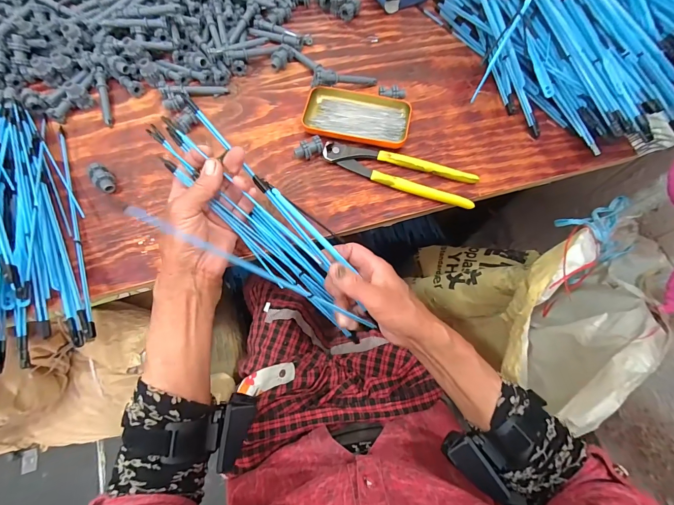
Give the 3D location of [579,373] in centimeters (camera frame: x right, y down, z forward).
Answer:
(42.8, 21.3, 58.1)

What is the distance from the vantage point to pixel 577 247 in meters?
0.53

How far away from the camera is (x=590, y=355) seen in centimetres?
56.1

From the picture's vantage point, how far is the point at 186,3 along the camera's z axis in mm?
523

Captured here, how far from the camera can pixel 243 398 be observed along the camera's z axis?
34.3cm

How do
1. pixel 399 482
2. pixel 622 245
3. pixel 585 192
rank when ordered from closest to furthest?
pixel 399 482 < pixel 622 245 < pixel 585 192

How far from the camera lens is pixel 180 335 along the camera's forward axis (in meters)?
0.31

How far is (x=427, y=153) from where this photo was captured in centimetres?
45.6

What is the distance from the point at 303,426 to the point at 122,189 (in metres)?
0.41

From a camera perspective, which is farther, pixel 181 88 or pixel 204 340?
pixel 181 88

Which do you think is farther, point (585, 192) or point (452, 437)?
point (585, 192)

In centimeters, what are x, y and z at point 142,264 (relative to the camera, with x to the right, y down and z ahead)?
(-23.6, 1.4, 39.7)

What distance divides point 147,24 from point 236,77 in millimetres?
152

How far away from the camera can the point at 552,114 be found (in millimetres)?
478

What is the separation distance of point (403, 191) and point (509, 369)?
0.29 meters

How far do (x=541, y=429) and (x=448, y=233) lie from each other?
2.626 feet

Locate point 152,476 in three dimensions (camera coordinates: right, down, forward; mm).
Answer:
(-161, 195, 285)

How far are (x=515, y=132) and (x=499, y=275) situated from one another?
0.875 ft

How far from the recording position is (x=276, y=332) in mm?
573

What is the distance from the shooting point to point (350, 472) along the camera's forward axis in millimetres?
316

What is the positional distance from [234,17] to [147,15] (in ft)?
0.42

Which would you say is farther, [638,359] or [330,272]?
[638,359]

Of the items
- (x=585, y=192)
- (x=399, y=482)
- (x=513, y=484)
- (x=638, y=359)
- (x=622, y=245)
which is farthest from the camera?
(x=585, y=192)
